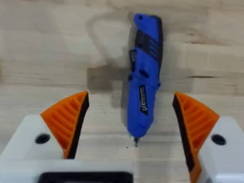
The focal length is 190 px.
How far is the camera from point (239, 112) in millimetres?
360

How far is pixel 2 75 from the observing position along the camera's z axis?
0.312 metres

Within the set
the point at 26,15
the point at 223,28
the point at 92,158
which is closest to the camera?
the point at 26,15

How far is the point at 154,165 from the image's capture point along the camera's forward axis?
381mm

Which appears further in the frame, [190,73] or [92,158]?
[92,158]

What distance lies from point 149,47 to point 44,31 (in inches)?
6.67

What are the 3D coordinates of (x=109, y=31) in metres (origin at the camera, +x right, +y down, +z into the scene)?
(-0.020, -0.098, 0.305)

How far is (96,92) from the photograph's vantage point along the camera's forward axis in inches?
13.02

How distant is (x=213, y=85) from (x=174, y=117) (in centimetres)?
9.3

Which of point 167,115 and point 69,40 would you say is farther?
point 167,115

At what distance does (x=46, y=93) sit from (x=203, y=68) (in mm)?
282

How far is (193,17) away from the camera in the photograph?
0.307 metres

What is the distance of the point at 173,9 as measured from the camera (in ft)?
0.990

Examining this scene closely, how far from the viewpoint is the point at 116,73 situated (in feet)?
1.063

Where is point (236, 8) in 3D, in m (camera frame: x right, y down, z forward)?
(0.194, -0.140, 0.308)

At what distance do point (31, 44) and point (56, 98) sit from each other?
3.81 inches

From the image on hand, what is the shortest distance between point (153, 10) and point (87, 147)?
0.892ft

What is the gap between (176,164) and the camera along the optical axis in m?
0.384

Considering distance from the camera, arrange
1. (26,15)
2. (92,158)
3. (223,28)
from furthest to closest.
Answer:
(92,158) → (223,28) → (26,15)

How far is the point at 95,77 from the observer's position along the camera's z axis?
324 millimetres

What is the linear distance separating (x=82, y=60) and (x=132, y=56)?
0.287 ft

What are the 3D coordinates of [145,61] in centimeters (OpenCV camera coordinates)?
(3.6, -4.6, 28.3)

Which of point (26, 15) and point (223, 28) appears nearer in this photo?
point (26, 15)
